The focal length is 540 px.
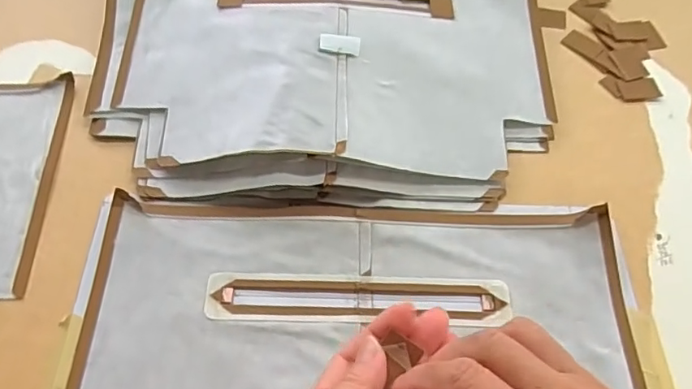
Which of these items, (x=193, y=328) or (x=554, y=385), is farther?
(x=193, y=328)

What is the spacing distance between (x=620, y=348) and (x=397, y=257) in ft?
0.50

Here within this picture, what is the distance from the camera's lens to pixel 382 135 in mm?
398

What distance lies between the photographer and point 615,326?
0.36m

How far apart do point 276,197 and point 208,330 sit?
0.10m

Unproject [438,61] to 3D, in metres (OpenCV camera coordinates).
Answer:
(0.075, -0.108, 0.441)

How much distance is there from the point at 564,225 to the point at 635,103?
0.455 ft

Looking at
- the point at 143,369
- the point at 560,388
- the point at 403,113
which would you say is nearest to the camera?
the point at 560,388

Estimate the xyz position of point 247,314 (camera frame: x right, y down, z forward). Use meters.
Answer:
(-0.065, 0.079, 0.351)

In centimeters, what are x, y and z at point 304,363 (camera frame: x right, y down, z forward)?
(-2.6, 10.6, 33.4)

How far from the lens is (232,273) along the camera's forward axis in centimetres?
36.1

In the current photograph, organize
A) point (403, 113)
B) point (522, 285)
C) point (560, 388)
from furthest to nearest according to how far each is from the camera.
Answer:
1. point (403, 113)
2. point (522, 285)
3. point (560, 388)

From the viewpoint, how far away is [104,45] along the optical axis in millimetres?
442

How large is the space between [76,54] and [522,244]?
392mm

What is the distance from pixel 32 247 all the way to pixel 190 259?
0.370 ft

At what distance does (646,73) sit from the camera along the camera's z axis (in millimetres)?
462

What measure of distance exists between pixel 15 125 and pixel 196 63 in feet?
0.49

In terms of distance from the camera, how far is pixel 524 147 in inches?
16.62

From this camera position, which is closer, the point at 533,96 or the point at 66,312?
the point at 66,312

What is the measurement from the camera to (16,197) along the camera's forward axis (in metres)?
0.38

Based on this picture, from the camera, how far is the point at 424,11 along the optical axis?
0.47 metres

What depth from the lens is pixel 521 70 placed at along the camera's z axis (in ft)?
1.46

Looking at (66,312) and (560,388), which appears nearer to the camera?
(560,388)
